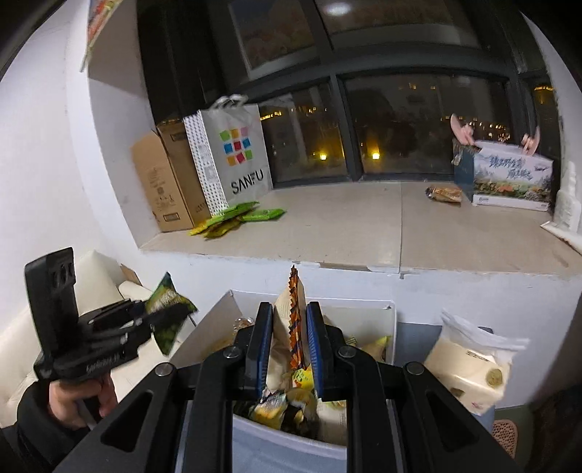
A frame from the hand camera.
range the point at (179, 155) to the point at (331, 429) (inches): 33
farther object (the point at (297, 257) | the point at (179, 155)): point at (179, 155)
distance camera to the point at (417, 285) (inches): 13
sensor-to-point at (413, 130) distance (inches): 24
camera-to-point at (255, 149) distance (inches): 34
